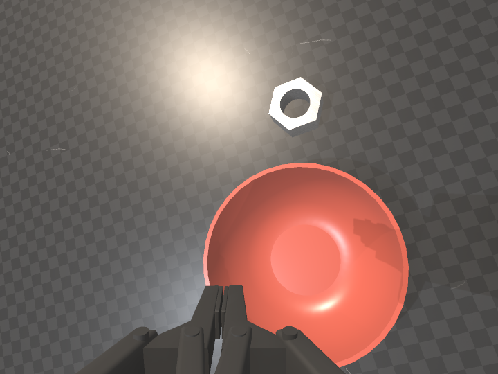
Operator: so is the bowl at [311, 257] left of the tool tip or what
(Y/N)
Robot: N
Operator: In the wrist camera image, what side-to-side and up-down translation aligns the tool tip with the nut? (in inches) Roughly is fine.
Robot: Translate 2 inches to the right and 4 inches up.
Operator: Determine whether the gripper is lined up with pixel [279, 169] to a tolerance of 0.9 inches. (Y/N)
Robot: N
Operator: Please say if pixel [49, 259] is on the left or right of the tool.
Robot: Left.
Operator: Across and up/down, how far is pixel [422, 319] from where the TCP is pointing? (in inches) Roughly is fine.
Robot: Just 5 inches to the right and 3 inches down.
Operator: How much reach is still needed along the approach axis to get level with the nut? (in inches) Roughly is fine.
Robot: I'd say 7 inches.
